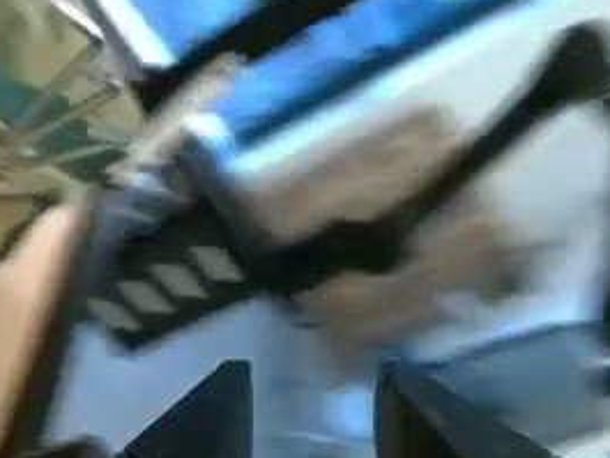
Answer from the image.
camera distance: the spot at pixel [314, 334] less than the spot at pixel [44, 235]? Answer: nope
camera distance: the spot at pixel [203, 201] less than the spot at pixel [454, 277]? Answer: yep
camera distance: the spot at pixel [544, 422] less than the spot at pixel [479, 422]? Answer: nope
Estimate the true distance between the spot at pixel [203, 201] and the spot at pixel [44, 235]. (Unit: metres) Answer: approx. 0.27 m
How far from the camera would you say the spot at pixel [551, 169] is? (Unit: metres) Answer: approx. 3.55 m
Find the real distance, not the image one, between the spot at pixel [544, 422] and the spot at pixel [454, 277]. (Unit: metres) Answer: approx. 1.13 m
